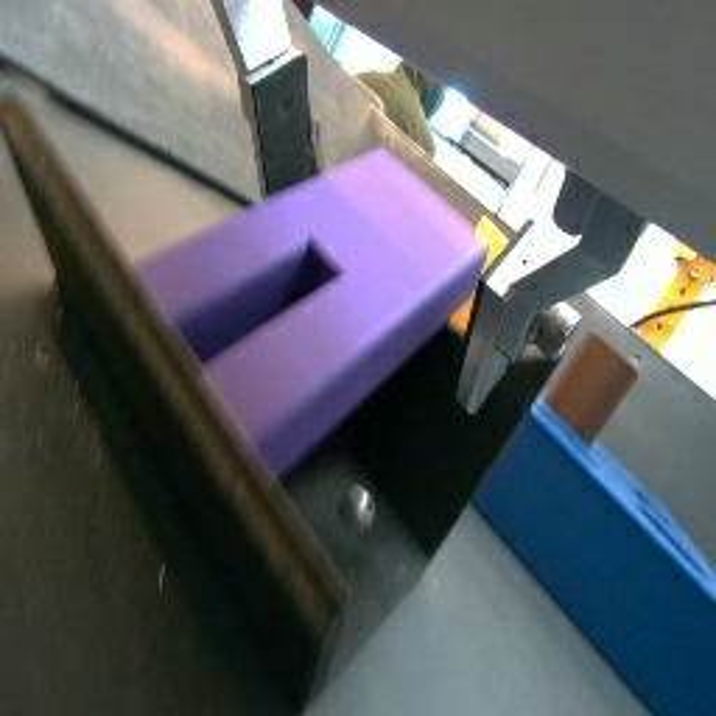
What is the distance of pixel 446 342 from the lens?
5.87 inches

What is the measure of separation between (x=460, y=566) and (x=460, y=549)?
0.038ft

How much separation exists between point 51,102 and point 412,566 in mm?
269

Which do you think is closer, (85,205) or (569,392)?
(85,205)

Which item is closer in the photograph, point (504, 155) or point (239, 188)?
point (239, 188)

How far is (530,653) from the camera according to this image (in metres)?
0.167

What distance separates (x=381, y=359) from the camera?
11.6cm

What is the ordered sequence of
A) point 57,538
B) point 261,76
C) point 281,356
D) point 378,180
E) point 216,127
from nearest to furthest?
point 57,538 < point 281,356 < point 261,76 < point 378,180 < point 216,127

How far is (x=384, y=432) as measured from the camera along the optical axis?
0.522 feet

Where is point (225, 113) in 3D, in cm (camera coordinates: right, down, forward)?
(-10.5, -15.4, 36.4)

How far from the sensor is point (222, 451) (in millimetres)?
65

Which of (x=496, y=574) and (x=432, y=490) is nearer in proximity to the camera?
(x=432, y=490)

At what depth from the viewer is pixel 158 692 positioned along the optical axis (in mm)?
74

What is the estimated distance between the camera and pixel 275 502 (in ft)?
0.206

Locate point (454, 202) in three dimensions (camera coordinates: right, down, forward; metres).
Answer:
(0.144, -0.160, 0.597)

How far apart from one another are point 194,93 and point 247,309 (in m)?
0.271

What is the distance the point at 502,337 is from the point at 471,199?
51.9 centimetres

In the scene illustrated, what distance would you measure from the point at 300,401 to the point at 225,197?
0.297 m

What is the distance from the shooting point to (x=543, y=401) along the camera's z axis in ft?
1.055

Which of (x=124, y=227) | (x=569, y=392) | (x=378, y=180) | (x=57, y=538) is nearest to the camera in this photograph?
(x=57, y=538)

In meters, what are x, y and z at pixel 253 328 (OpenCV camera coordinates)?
(-0.029, -0.007, 0.129)

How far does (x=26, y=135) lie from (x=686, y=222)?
126 mm

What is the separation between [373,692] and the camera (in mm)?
105
